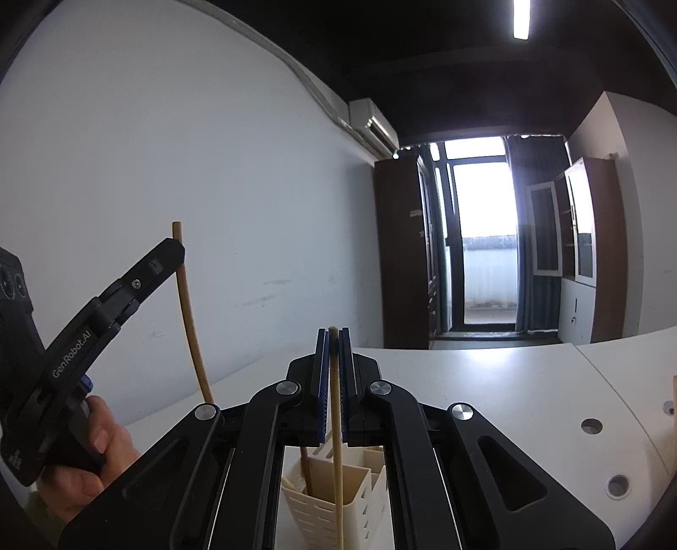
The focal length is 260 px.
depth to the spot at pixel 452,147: 2.690 m
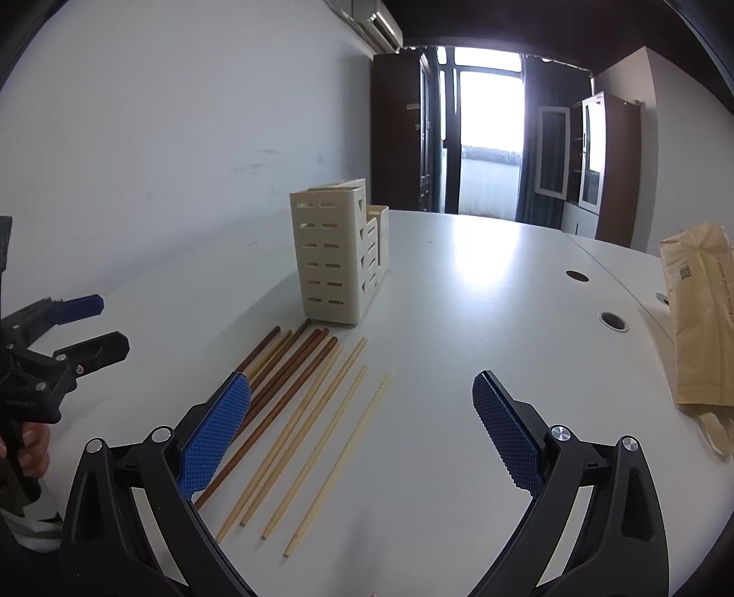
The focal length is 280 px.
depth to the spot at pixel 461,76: 2.259 m
